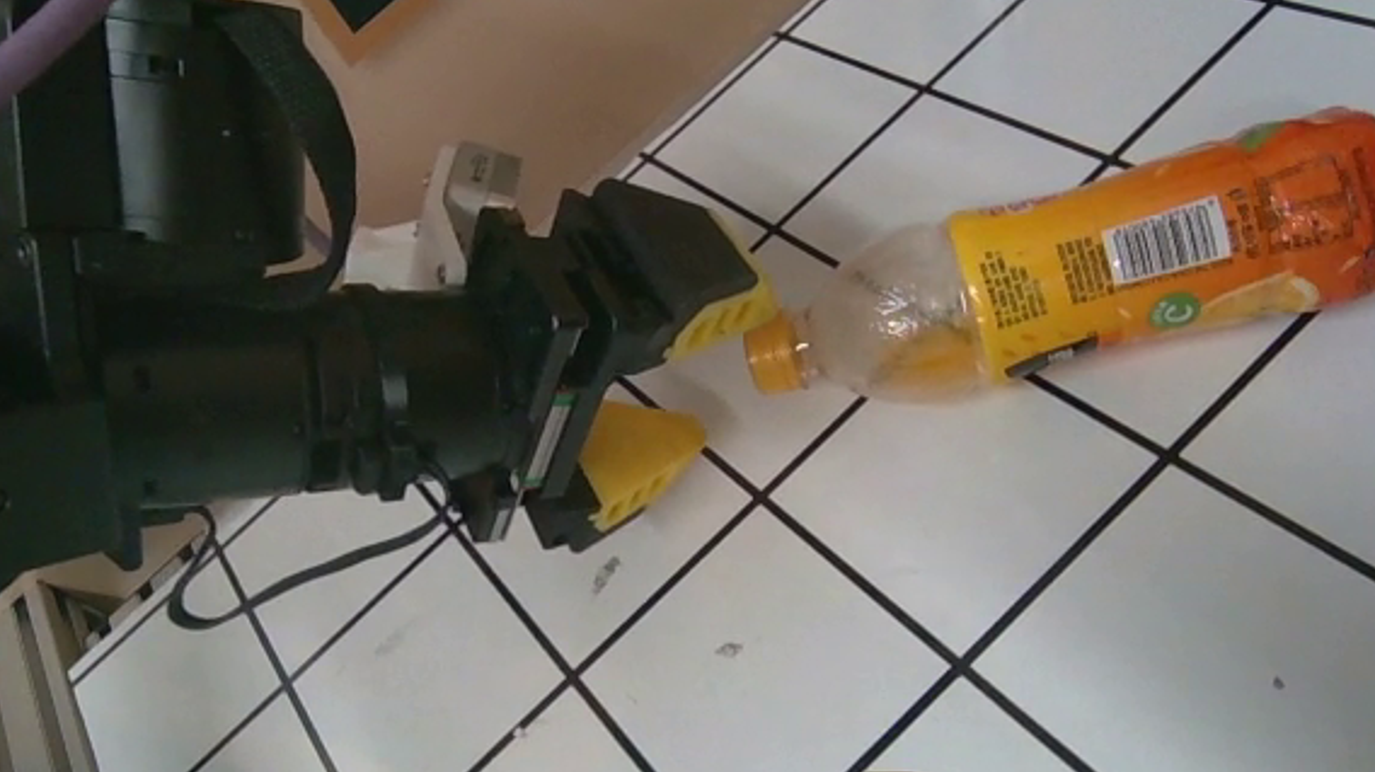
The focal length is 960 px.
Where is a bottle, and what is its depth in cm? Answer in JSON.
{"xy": [1274, 219], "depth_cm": 28.5}
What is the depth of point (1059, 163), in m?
0.398
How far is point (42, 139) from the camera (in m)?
0.193
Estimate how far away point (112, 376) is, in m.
0.217
